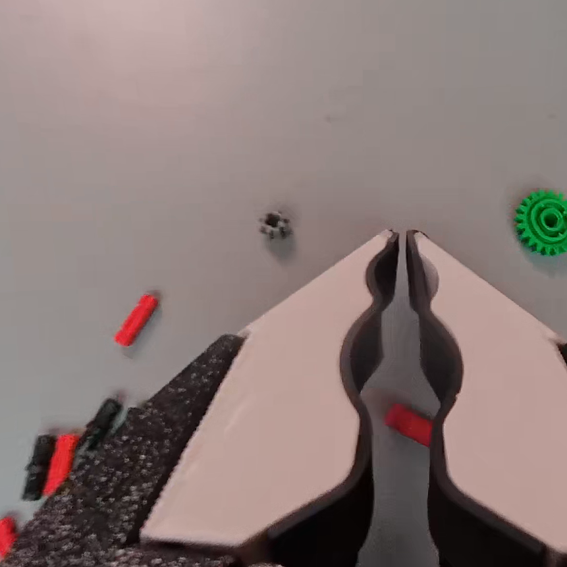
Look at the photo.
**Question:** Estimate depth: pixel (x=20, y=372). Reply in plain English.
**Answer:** Pixel (x=20, y=372) appears at a camera distance of 16.4 centimetres.

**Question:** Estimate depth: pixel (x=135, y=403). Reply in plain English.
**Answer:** Pixel (x=135, y=403) appears at a camera distance of 16.1 centimetres.

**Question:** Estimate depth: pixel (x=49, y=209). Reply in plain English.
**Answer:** Pixel (x=49, y=209) appears at a camera distance of 17.3 centimetres.

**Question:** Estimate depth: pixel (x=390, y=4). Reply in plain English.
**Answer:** Pixel (x=390, y=4) appears at a camera distance of 18.1 centimetres.

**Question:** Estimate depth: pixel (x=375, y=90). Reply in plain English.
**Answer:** Pixel (x=375, y=90) appears at a camera distance of 17.5 centimetres.

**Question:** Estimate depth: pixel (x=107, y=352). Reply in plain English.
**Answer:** Pixel (x=107, y=352) appears at a camera distance of 16.4 centimetres.

